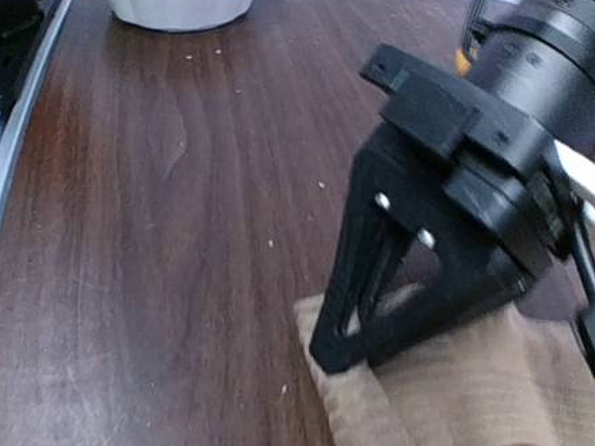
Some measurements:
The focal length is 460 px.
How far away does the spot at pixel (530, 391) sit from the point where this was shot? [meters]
0.181 m, roughly.
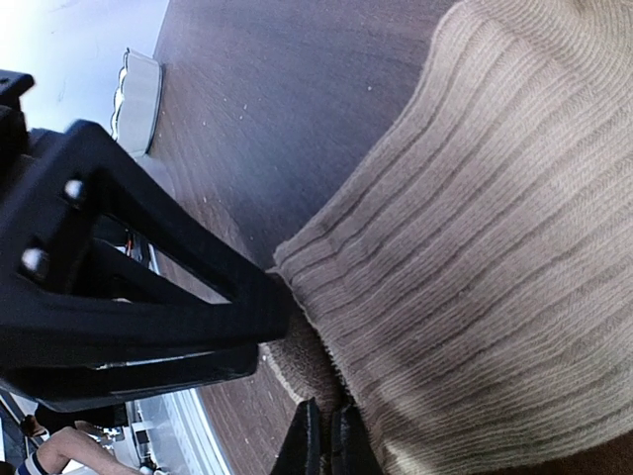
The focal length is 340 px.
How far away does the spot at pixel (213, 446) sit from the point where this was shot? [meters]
0.203 m, roughly.
